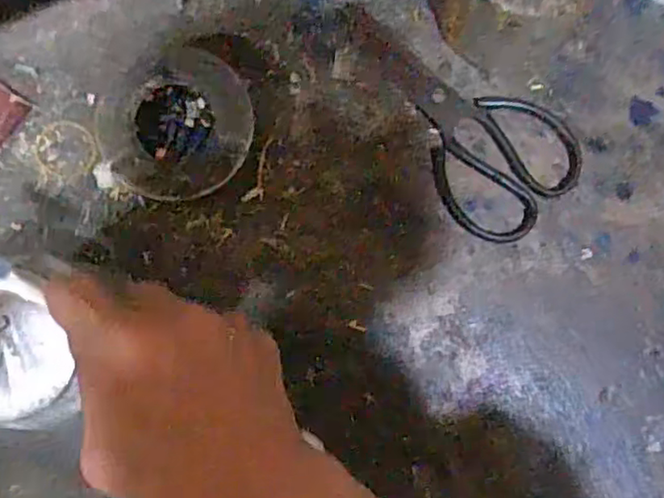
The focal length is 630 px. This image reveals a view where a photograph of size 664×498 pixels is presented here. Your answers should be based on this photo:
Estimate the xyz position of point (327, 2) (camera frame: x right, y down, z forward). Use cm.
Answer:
(-0.3, -18.9, 49.4)

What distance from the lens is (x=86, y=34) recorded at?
0.498 m

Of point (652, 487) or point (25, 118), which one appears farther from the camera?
point (25, 118)

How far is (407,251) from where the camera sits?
46.5cm

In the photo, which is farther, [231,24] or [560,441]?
[231,24]

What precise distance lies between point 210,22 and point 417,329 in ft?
0.914

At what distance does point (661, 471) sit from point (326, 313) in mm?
268

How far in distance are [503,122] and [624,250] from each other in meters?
0.131

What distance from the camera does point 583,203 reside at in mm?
462

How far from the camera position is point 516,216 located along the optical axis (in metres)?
0.465

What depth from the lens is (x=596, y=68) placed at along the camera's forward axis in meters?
0.478

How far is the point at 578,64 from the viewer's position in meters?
0.479

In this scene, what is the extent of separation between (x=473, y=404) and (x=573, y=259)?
130 millimetres

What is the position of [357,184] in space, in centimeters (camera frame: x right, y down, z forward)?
(1.9, -4.8, 47.1)

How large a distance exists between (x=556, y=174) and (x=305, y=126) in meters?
0.191

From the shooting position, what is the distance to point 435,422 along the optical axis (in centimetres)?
45.0

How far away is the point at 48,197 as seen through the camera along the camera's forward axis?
482 millimetres

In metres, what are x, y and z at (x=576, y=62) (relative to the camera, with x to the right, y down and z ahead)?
(0.186, -0.142, 0.480)

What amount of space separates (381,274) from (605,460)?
0.211 m

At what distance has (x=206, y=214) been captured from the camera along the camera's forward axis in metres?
0.475
